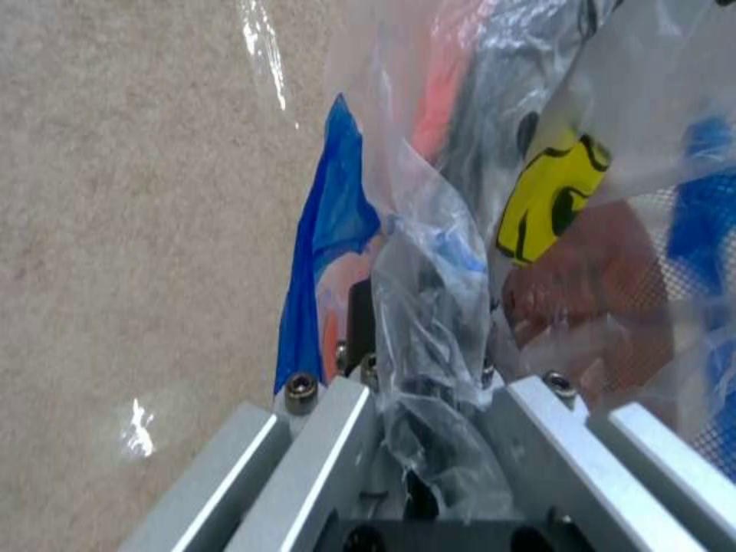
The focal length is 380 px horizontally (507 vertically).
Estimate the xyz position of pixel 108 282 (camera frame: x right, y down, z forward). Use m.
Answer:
(-0.261, 0.005, 0.374)

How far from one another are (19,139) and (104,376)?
0.20 metres

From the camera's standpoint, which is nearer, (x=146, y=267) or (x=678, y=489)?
(x=678, y=489)

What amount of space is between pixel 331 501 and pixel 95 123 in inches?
18.28

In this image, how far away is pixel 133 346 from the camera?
1.208ft

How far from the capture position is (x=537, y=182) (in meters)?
0.14

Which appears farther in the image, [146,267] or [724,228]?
[146,267]

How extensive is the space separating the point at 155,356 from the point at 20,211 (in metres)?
0.17

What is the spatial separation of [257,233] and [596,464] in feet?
1.33

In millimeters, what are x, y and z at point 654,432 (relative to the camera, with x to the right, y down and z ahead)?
(57, 23, 73)

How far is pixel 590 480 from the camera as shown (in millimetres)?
64

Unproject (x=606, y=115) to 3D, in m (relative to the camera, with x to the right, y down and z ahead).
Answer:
(0.088, -0.044, 0.137)

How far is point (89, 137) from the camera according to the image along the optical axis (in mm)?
396

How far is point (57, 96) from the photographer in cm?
39.5

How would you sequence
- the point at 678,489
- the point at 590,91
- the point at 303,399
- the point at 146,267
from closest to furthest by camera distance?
the point at 678,489 < the point at 303,399 < the point at 590,91 < the point at 146,267

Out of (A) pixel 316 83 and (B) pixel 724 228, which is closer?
(B) pixel 724 228

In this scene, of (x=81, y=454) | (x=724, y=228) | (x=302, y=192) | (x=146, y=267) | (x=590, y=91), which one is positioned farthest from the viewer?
(x=302, y=192)

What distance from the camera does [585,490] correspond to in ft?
0.21

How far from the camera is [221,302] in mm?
402

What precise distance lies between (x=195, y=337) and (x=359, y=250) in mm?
313

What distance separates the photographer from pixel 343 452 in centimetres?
7.5

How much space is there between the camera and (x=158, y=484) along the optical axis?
1.152 feet

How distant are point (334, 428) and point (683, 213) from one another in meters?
0.20
